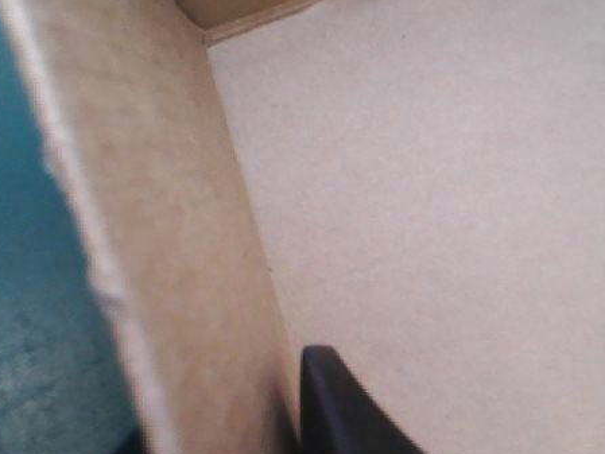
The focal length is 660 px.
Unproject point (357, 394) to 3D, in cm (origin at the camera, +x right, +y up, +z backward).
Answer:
(0.8, -2.4, -9.8)

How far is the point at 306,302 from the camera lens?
160 mm

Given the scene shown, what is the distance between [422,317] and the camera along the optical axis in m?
0.161

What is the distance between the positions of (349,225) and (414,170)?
0.065 ft

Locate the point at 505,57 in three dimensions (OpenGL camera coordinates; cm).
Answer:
(4.6, 3.9, -15.6)

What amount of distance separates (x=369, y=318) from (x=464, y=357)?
2.4 cm

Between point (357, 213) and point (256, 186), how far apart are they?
0.081ft

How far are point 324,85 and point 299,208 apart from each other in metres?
0.029

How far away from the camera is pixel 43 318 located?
163 mm

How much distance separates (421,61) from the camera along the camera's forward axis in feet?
0.508

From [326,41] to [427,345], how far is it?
0.075 meters

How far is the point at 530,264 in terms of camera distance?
0.526 feet

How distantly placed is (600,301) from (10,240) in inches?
5.58

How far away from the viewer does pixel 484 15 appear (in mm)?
154

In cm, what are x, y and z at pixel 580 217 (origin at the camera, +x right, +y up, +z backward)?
(6.4, 0.2, -15.9)

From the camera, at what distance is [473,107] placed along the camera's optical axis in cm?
15.7

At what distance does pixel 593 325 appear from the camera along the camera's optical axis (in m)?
0.162

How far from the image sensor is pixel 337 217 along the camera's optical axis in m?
0.158
